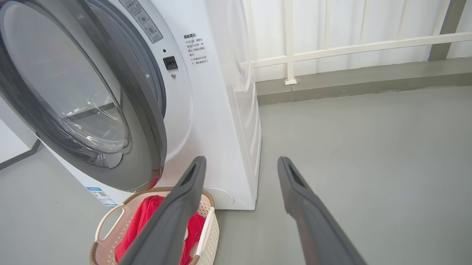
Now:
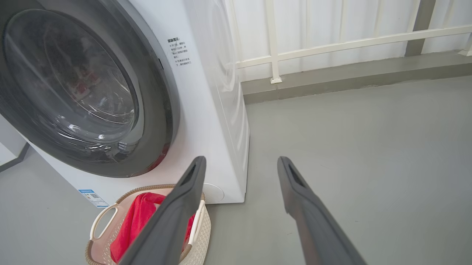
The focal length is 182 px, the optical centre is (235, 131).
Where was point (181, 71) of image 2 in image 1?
[197, 69]
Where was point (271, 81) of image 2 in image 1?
[285, 82]
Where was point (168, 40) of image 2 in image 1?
[184, 36]
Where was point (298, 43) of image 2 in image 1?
[316, 43]
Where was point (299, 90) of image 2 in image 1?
[314, 92]
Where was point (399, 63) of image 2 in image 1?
[422, 68]
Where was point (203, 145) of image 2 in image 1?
[217, 148]
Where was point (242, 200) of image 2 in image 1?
[252, 207]
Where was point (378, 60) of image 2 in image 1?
[400, 64]
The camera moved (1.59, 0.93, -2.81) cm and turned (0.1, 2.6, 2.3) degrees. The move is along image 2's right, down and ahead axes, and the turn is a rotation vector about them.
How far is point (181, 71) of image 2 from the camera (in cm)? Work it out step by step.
Same point in image 1: (197, 69)
Lens distortion: small
Corrected for the turn = (197, 69) rotated by (-0.1, -2.6, -2.3) degrees = (186, 70)
Parallax in x = 186 - 181 = 5 px, too small to triangulate
Estimated depth ≈ 34.6 cm
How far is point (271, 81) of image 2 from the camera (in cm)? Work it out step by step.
Same point in image 1: (285, 82)
Lens distortion: small
Corrected for the turn = (285, 82) rotated by (-0.1, -2.6, -2.3) degrees = (274, 81)
Parallax in x = 274 - 271 = 3 px, too small to triangulate
Estimated depth ≈ 118.9 cm
